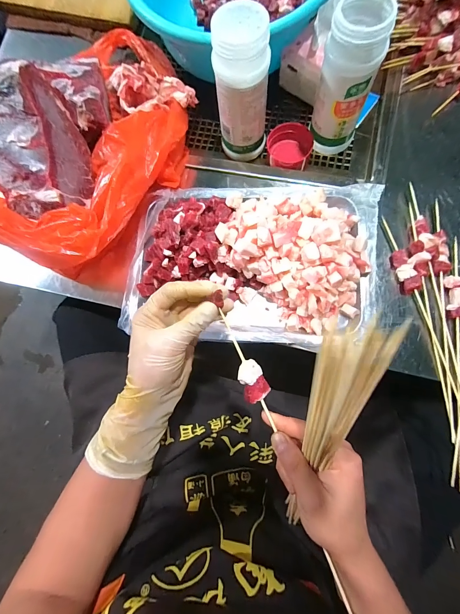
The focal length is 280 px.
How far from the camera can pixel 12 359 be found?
0.96 m

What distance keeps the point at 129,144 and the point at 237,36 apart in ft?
0.53

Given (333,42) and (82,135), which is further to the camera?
(82,135)

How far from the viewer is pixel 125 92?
1.236ft

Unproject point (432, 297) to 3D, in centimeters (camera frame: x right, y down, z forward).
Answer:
(25.4, -1.2, 34.6)

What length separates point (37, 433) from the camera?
91.2 centimetres

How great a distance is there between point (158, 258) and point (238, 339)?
0.14 metres

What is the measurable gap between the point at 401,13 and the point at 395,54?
4.3 cm

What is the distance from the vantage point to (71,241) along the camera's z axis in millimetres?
301

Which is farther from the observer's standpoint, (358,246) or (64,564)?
(358,246)

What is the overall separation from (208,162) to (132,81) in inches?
5.52

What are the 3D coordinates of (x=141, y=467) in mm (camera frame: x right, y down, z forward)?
(-85, 154, 265)

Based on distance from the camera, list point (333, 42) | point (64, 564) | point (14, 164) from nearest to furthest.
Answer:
point (64, 564) < point (333, 42) < point (14, 164)

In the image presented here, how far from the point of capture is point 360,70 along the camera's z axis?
0.961ft

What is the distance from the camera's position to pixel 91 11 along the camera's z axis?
0.45 meters

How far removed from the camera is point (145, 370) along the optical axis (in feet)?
0.79

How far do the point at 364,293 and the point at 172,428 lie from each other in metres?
0.33

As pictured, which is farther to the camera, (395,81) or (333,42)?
(395,81)

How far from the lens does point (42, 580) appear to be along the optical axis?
0.23m

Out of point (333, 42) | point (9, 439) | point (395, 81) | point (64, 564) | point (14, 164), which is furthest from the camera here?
point (9, 439)

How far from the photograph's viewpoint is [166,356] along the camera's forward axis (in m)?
0.24

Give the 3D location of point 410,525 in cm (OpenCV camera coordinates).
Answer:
(21.9, 26.5, 33.4)
